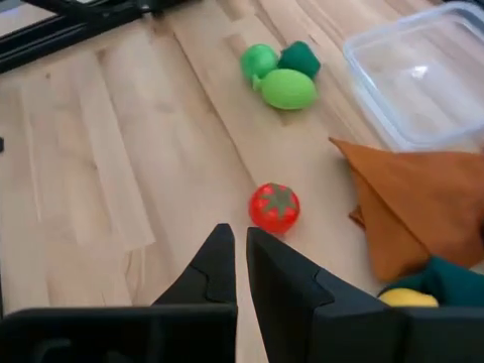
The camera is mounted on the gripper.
Does the tomato appear on the left or right relative to the tool tip?
A: right B: left
A
displacement to the dark green cloth at pixel 460,287, fingertip origin, gripper axes
A: 20.9 centimetres to the left, 12.5 centimetres down, 13.4 centimetres forward B: 20.9 centimetres to the right, 12.5 centimetres down, 13.4 centimetres forward C: 20.9 centimetres to the right, 12.5 centimetres up, 13.4 centimetres forward D: 20.9 centimetres to the left, 12.5 centimetres up, 13.4 centimetres forward
B
To point the jaws dead-on at the yellow lemon, how much should they move horizontally and vertically in the gripper's frame?
A: 16.4 centimetres to the left, 14.1 centimetres down B: 16.4 centimetres to the right, 14.1 centimetres up C: 16.4 centimetres to the right, 14.1 centimetres down D: 16.4 centimetres to the left, 14.1 centimetres up
C
Determine if the orange cloth at pixel 431,193 is positioned left of the end effector.
A: No B: Yes
A
How far forward, along the gripper's axis, is the yellow lemon from the tips of the jaws?
A: 8.8 centimetres B: 14.2 centimetres
B
